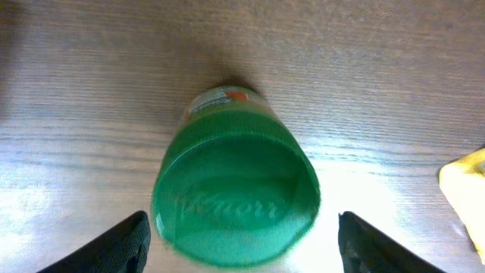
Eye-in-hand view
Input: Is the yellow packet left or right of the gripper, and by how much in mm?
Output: right by 182 mm
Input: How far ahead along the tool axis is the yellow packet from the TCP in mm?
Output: 99 mm
